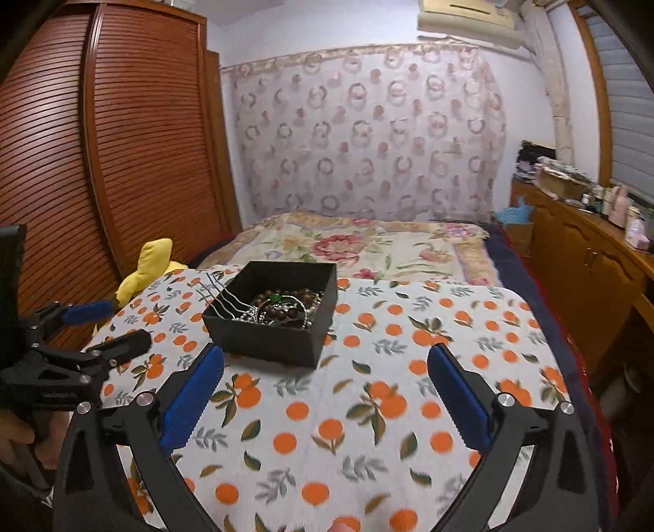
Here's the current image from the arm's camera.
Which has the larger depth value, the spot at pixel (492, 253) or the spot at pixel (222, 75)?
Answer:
the spot at pixel (222, 75)
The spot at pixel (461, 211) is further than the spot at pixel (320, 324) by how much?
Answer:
1.587 m
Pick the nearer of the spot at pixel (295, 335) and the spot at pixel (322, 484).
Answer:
the spot at pixel (322, 484)
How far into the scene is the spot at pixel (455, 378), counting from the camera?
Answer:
0.081 m
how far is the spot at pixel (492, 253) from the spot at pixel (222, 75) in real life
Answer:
2.590 m
